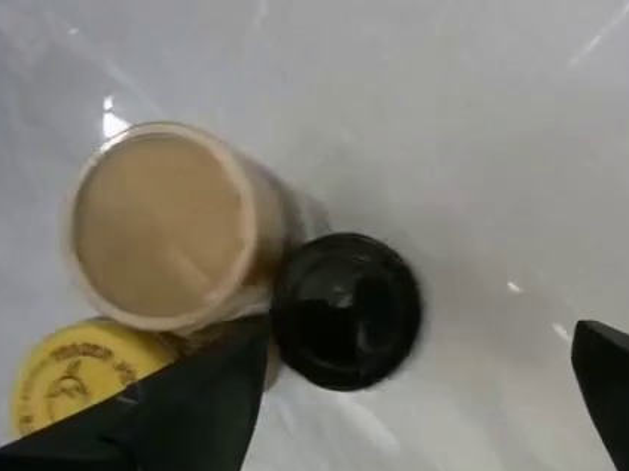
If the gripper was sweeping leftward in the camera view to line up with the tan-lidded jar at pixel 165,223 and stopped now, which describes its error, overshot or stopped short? stopped short
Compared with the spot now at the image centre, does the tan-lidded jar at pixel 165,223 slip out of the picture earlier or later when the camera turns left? later
